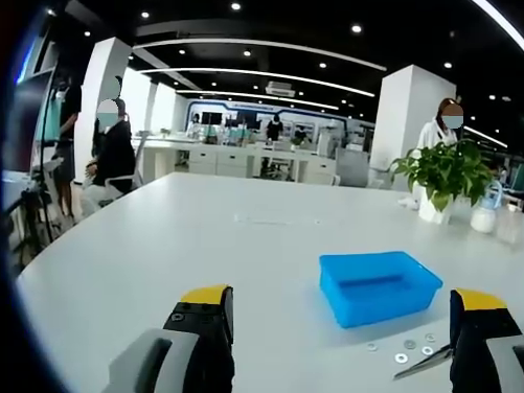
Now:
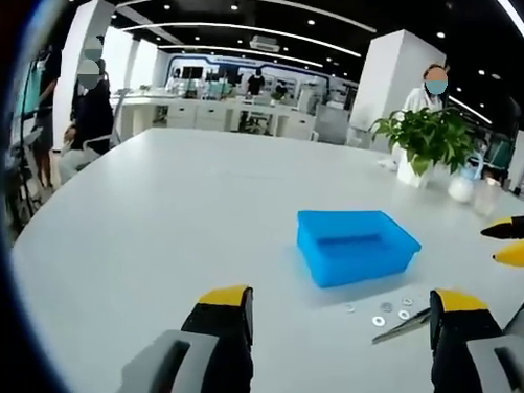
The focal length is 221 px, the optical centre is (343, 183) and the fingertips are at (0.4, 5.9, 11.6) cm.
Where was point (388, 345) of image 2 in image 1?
[411, 379]
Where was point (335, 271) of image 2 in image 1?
[357, 311]
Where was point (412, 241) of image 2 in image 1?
[434, 279]
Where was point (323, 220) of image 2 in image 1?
[346, 263]
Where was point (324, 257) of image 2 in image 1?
[347, 299]
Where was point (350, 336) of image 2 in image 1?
[373, 373]
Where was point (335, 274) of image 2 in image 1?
[357, 314]
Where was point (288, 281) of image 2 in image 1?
[310, 322]
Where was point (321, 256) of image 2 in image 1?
[344, 298]
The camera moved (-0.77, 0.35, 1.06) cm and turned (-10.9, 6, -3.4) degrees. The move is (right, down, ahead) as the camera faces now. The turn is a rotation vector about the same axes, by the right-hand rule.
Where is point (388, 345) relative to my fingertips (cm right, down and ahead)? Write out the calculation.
In image 1: (411, 379)
Lens distortion: too large to triangulate
Depth ≈ 19.8 cm
Right of the camera ≈ 5.1 cm
Down from the camera ≈ 18.4 cm
From the fingertips = (right, down, depth) − fingertips = (5.1, 18.4, 19.8) − (0.4, 5.9, 11.6) = (4.7, 12.5, 8.2) cm
Between the fingers? no
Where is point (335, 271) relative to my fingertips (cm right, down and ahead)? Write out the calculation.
In image 1: (357, 311)
Lens distortion: too large to triangulate
Depth ≈ 25.8 cm
Right of the camera ≈ -1.0 cm
Down from the camera ≈ 10.9 cm
From the fingertips = (right, down, depth) − fingertips = (-1.0, 10.9, 25.8) − (0.4, 5.9, 11.6) = (-1.4, 5.0, 14.2) cm
Between the fingers? no
